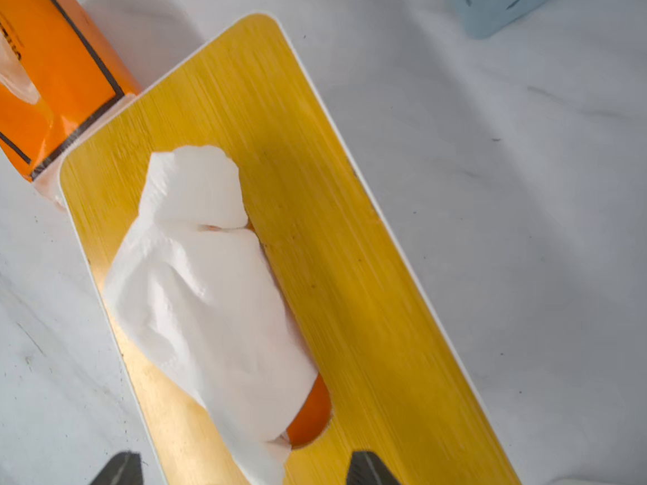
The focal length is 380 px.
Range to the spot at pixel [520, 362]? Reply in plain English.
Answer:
I'd say 0.232 metres.
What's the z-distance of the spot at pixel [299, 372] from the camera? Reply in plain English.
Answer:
0.135 metres, roughly.
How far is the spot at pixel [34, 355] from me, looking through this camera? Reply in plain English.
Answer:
0.264 metres, roughly.
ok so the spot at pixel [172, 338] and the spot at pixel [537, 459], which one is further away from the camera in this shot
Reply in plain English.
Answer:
The spot at pixel [537, 459], it's more distant.
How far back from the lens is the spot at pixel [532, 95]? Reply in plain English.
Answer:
That's 0.247 metres.
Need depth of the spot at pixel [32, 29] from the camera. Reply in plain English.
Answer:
0.194 metres or so.
